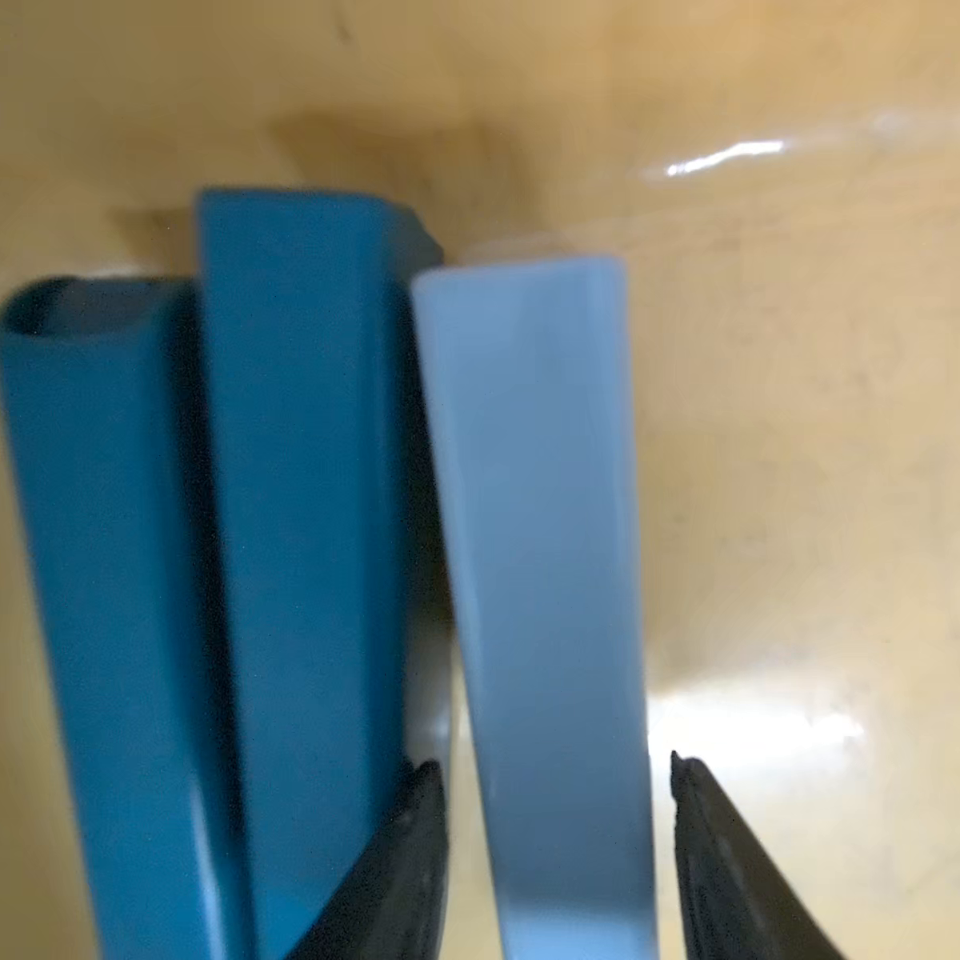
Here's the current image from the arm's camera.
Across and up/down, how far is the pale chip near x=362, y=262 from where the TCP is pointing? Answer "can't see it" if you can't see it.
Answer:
can't see it
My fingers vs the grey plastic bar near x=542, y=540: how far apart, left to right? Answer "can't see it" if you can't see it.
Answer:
Something like 0.002m to the left.
